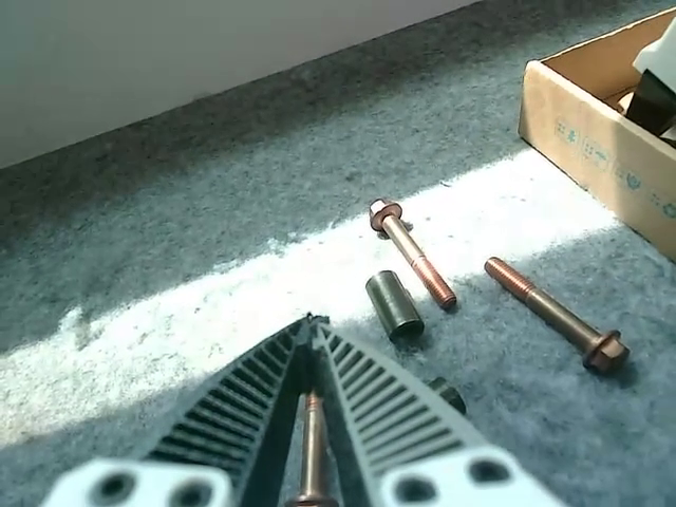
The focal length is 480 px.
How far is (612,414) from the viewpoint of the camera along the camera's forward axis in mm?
190

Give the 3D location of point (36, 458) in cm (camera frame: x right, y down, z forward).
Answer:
(-14.0, 9.5, 22.1)

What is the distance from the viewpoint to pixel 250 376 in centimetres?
10.5

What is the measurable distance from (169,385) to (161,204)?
143mm

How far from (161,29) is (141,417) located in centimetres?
29.7

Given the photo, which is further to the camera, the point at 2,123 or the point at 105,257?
the point at 2,123

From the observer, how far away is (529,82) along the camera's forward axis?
277mm

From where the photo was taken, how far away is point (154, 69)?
0.392 metres

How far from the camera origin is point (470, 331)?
0.225 meters

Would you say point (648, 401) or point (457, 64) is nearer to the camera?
point (648, 401)

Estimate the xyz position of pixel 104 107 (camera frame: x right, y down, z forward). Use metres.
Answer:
(-0.195, -0.121, 0.399)

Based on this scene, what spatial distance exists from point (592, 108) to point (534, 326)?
0.114 m

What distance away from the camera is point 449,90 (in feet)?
1.181

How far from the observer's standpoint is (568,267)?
0.238m

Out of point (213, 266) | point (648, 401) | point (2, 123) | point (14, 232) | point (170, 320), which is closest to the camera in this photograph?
point (648, 401)

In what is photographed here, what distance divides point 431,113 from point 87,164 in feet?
0.892

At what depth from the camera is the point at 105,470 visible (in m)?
0.074

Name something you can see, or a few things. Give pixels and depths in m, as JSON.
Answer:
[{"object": "copper bolt", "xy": [308, 448], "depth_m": 0.193}, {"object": "dark sleeve", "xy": [393, 306], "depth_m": 0.224}]
